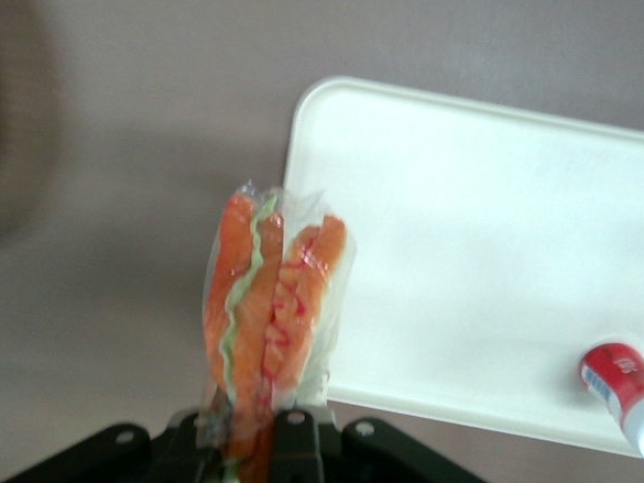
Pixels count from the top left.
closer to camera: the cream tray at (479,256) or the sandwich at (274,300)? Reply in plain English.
Of the cream tray at (479,256) and the sandwich at (274,300), the shallower in depth is the sandwich.
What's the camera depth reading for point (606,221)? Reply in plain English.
The depth of point (606,221) is 33.2 centimetres.
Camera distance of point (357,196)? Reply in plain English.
Point (357,196) lies at roughly 33.2 centimetres from the camera.
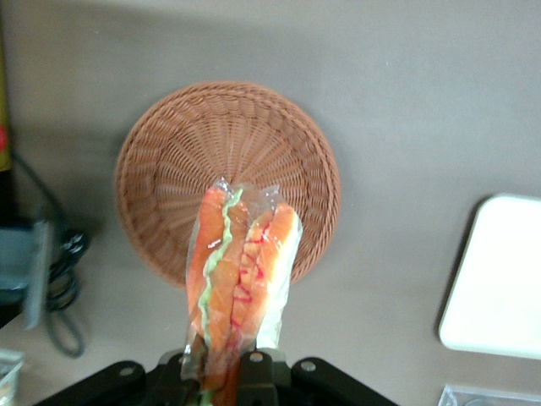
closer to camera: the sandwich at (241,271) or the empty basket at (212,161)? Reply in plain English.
Of the sandwich at (241,271) and the empty basket at (212,161), the shallower in depth is the sandwich.
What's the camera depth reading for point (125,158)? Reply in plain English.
The depth of point (125,158) is 40.8 centimetres.
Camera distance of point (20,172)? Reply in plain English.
Point (20,172) lies at roughly 46.2 centimetres from the camera.
